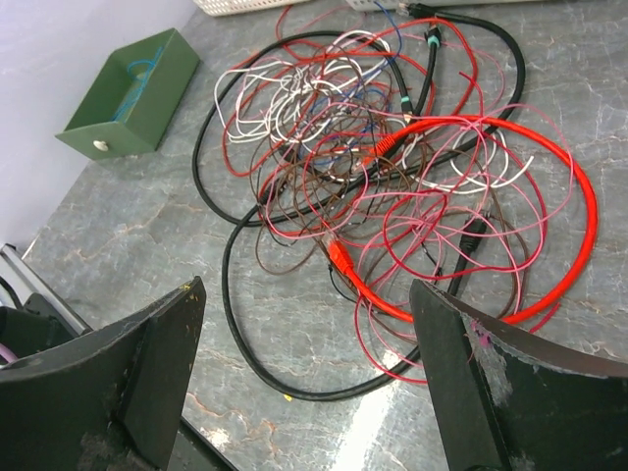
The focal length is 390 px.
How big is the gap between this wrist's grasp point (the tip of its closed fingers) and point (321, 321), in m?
0.17

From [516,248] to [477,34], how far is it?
23.0 centimetres

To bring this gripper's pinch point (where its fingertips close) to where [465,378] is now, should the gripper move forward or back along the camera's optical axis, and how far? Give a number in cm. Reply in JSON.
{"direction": "back", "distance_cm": 5.1}

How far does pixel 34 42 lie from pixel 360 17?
54.8 centimetres

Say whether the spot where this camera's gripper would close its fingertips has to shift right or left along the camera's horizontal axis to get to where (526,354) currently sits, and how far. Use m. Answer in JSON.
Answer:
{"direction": "right", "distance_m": 0.045}

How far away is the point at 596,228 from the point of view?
245 millimetres

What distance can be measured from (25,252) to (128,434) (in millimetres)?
738

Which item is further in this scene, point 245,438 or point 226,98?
point 226,98

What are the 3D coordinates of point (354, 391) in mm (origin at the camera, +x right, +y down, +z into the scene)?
(30, 110, 272)

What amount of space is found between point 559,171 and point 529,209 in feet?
0.12

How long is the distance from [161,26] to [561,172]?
795mm

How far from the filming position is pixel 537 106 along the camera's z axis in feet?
1.01

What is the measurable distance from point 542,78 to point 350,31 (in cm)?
22.7

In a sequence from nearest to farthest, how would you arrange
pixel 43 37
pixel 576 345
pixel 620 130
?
pixel 576 345 < pixel 620 130 < pixel 43 37

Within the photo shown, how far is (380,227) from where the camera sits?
1.064 ft

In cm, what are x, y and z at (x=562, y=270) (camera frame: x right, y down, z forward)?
(16.3, 2.2, 24.7)

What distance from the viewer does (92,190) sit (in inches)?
24.07

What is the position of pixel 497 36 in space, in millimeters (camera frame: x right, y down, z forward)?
(174, -188, 358)

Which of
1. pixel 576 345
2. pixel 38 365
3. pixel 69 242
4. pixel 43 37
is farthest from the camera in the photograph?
pixel 43 37

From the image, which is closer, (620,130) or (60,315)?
(620,130)

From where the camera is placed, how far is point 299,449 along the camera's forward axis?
27.7 cm

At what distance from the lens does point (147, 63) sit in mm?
675

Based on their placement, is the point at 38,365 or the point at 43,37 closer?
the point at 38,365

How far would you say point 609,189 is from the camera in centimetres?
25.5

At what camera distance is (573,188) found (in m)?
0.27

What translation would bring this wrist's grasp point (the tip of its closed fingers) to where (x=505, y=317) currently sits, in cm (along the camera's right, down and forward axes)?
(12.7, 3.2, 9.8)

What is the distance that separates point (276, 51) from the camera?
1.737ft
